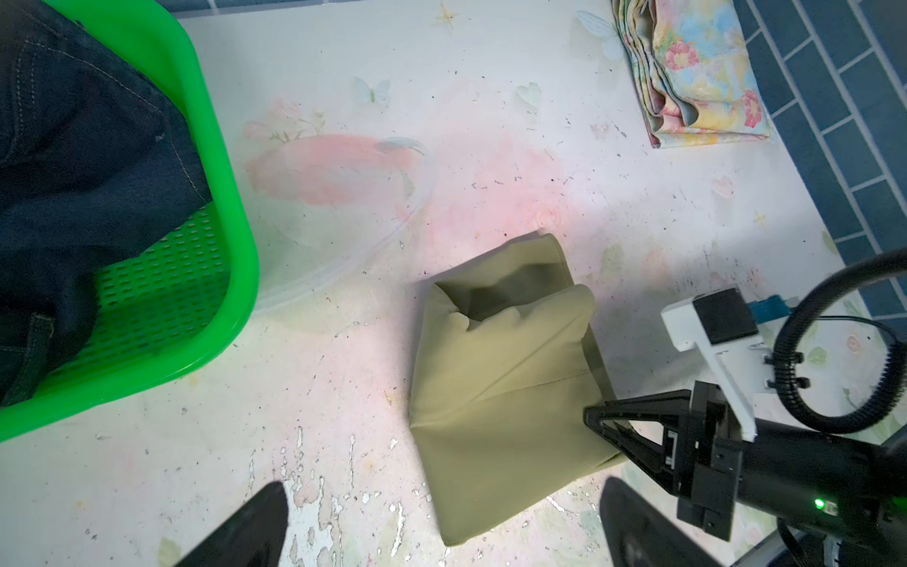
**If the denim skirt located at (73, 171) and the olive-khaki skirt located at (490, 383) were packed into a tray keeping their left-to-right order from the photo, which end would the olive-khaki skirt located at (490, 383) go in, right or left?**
right

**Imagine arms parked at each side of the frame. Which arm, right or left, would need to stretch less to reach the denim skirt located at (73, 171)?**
left

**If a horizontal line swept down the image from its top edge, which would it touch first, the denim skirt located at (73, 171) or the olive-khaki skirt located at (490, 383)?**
the denim skirt

